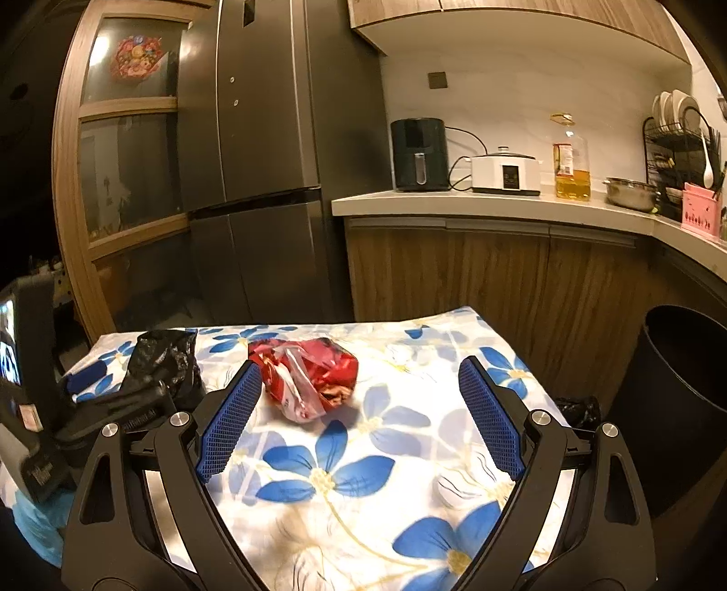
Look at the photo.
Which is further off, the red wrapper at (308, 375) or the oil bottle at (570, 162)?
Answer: the oil bottle
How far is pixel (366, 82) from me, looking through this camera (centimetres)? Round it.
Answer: ~94 cm
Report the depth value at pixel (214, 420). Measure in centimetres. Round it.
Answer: ~7 cm
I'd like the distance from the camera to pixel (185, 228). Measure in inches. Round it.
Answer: ~43 in
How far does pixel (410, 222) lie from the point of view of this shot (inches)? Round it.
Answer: ~30 in
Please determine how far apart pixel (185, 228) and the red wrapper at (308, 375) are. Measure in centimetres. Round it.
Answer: ~122 cm
